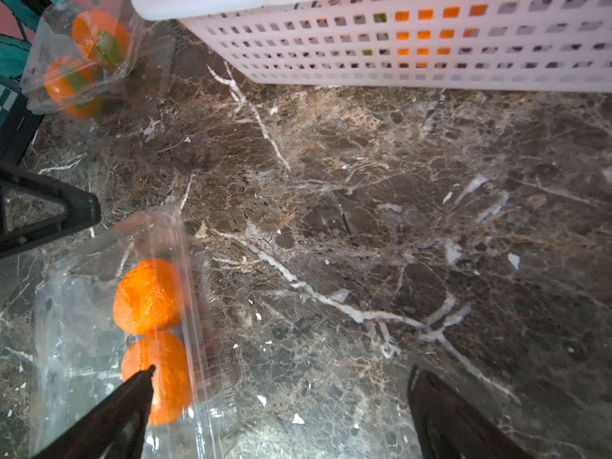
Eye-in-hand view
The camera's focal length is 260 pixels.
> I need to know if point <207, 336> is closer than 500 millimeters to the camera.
Yep.
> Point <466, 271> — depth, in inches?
~6.7 inches.
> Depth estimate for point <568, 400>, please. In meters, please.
~0.143 meters.
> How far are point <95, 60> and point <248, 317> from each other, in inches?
~11.6 inches.
